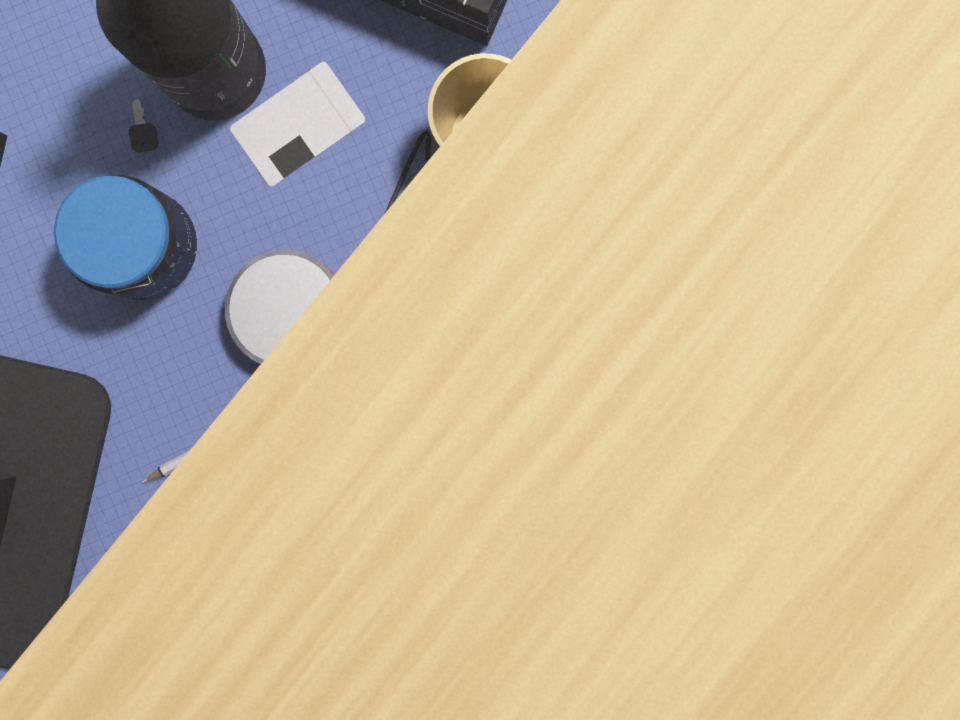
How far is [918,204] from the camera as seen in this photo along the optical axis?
0.39 m

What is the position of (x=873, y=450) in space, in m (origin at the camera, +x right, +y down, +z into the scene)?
(0.104, 0.024, 0.386)

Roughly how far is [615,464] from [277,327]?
672mm

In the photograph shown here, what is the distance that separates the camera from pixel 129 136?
3.496ft

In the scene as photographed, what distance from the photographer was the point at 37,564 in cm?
105.4

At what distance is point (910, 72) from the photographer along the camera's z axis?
38.7 cm

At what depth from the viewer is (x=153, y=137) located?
3.496ft

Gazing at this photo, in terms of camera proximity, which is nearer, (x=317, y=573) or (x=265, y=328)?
(x=317, y=573)

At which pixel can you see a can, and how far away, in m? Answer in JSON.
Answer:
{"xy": [271, 298], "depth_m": 1.032}

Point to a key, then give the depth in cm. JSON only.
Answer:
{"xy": [142, 131], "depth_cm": 106.6}

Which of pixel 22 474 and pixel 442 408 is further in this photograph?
pixel 22 474

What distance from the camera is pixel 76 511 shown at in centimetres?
105.5

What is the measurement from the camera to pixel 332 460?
0.39 meters

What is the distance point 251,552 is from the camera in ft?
1.26

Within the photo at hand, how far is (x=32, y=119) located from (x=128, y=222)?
0.533 ft

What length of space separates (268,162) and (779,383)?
0.74 m

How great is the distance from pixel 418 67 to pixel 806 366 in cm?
72.9

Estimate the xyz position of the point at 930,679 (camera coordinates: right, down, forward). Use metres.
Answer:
(0.119, 0.084, 0.385)
